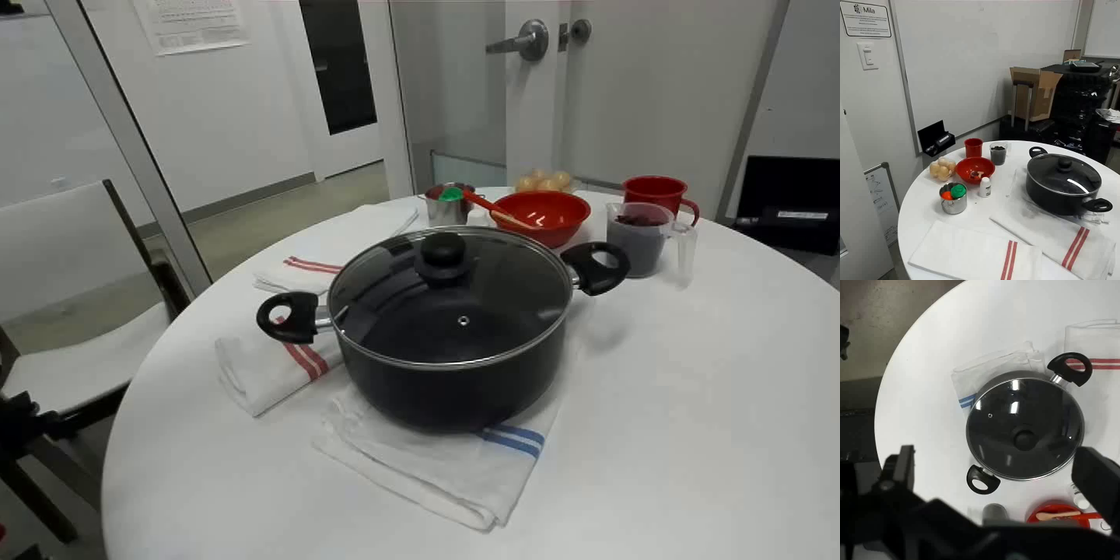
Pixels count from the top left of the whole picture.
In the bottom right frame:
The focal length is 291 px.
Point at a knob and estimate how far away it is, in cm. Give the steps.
Pixel: (1025, 439)
Edges: (1017, 433), (1032, 448)
Size in the image = √((1032 - 1017)² + (448 - 433)²) = 21 px
True size ≈ 4.2 cm
Distance from the camera = focal length × true size / size in the image = 291 × 4.2 / 21 = 58.2 cm
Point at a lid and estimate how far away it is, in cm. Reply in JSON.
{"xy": [1032, 406], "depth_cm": 61.8}
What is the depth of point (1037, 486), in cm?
83.1
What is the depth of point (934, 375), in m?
0.751
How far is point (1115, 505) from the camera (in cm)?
12.7
